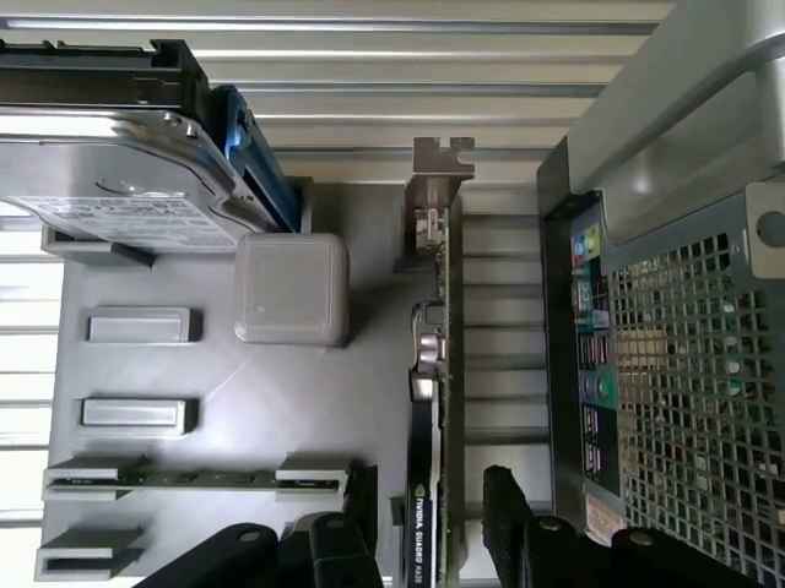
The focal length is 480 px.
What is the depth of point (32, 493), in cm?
25.5
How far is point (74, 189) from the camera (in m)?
0.16
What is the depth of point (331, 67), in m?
0.29
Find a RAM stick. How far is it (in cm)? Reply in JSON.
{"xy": [184, 478], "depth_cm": 24.0}
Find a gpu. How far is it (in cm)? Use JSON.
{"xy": [436, 368], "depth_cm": 18.6}
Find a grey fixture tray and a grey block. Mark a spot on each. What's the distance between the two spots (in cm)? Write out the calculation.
Grey fixture tray: pixel (356, 406), depth ≈ 25.8 cm
Grey block: pixel (290, 287), depth ≈ 12.2 cm
Offset across the image ≈ 6.0 cm
Depth offset = 25.8 − 12.2 = 13.6 cm
Distance = √(offset across the image² + depth offset²) = √(6.0² + 13.6²) = 14.9 cm
